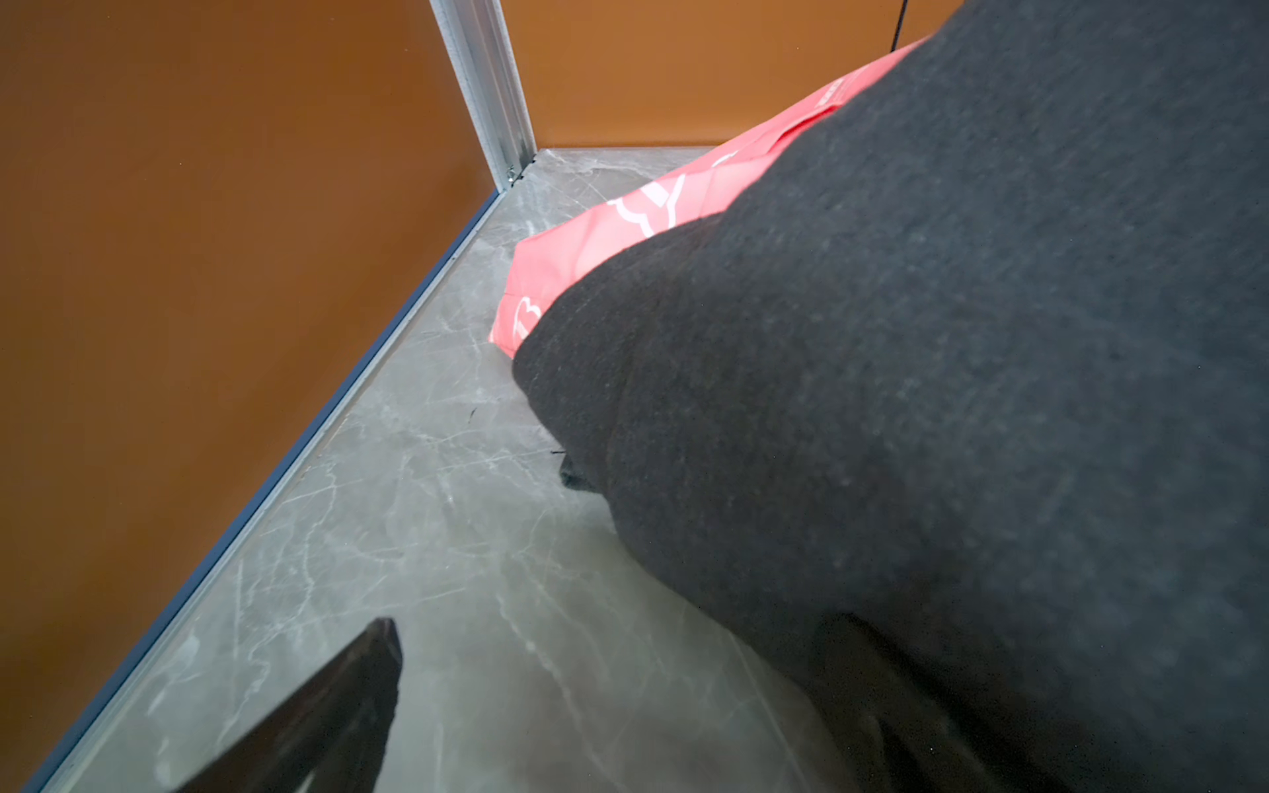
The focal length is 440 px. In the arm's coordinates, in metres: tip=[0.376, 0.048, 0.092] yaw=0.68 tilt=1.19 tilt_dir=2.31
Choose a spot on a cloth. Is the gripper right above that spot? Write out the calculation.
Cloth: at (962, 285)
Where the gripper would land: (650, 709)
Error right in the image ≈ 0.060 m
Error up in the image ≈ 0.031 m
Image right, in the arm's axes = (cos(yaw), sin(yaw)) = (cos(0.68), sin(0.68)) = (0.778, 0.629)
Image up, in the arm's axes = (-sin(yaw), cos(yaw)) = (-0.629, 0.778)
Move = error right · image right + error up · image up = 0.060 · (0.778, 0.629) + 0.031 · (-0.629, 0.778) = (0.027, 0.062) m
New position = tip + move = (0.376, 0.048) + (0.027, 0.062) = (0.403, 0.110) m
Distance to move = √(0.027² + 0.062²) = 0.068 m
Lined up (within 0.02 m)? 0.068 ≥ 0.02, so no
